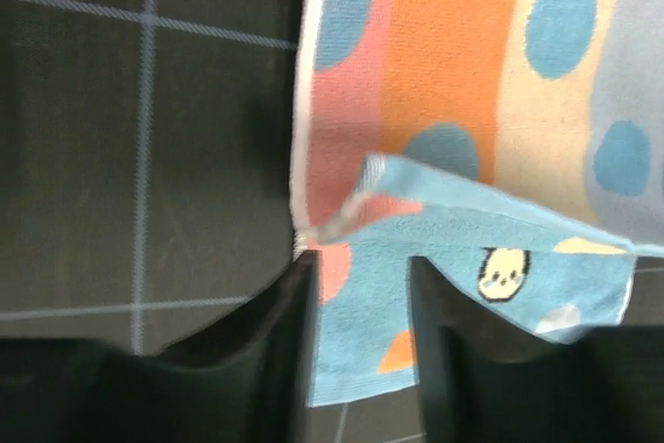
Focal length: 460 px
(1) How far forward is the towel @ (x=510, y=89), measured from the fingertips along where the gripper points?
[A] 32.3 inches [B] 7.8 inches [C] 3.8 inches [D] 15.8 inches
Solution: C
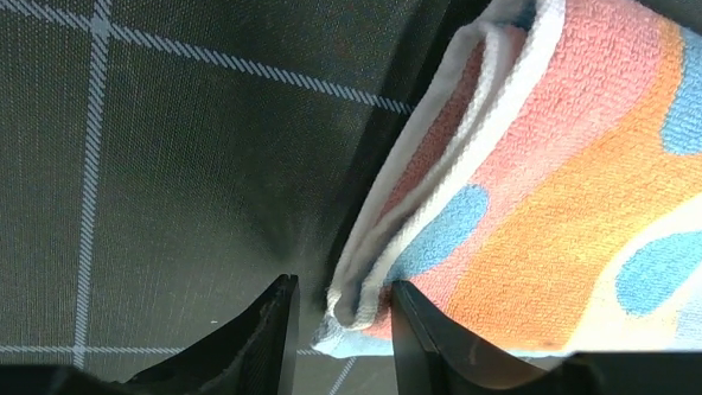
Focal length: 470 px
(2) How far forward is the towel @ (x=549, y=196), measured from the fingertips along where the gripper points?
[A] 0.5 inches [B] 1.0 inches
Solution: A
